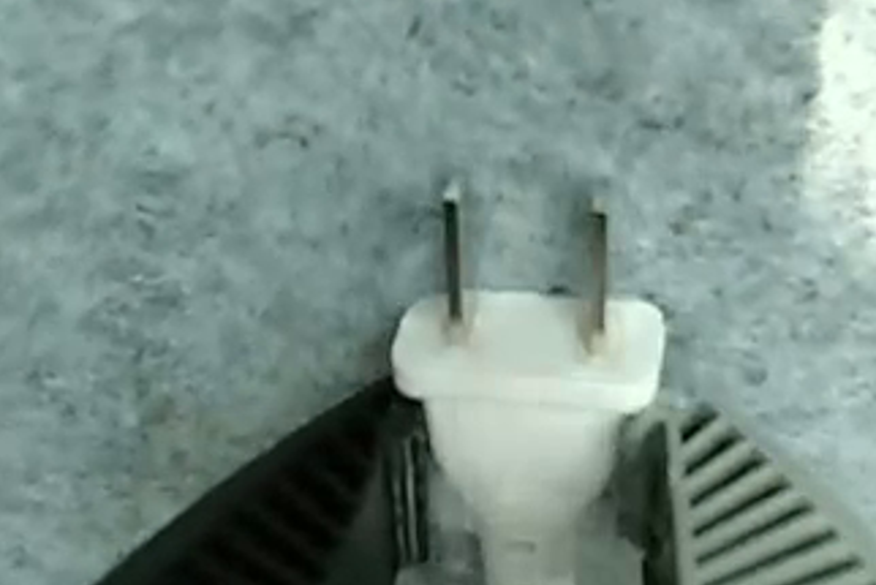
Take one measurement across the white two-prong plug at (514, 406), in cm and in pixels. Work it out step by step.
Physical size ≈ 2.3 cm
Endpoints: (392, 362), (617, 443)
Size in the image = √((617 − 392)² + (443 − 362)²) = 239 px
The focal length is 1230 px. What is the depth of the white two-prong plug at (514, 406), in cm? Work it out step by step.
Distance from the camera = focal length × physical size / size in the image = 1230 × 2.3 / 239 = 11.8 cm
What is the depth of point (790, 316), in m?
0.116
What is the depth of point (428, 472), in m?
0.123
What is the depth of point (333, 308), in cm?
12.0
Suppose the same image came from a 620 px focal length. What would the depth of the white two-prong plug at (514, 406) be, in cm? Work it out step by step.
Distance from the camera = focal length × physical size / size in the image = 620 × 2.3 / 239 = 6.0 cm
